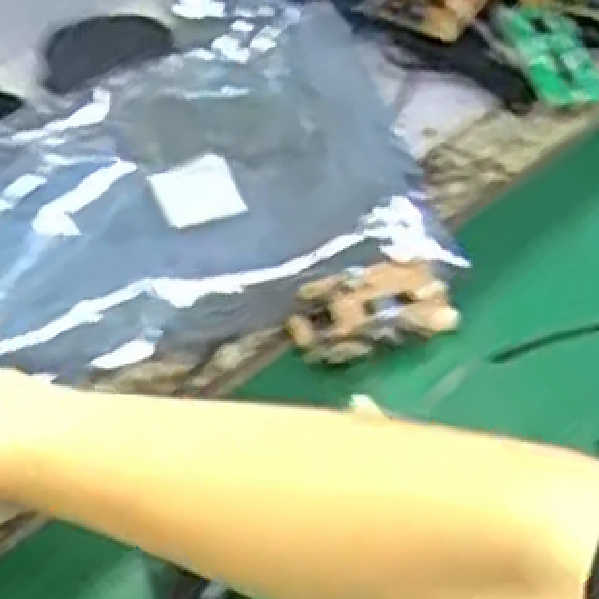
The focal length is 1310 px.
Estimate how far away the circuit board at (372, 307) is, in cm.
65.4
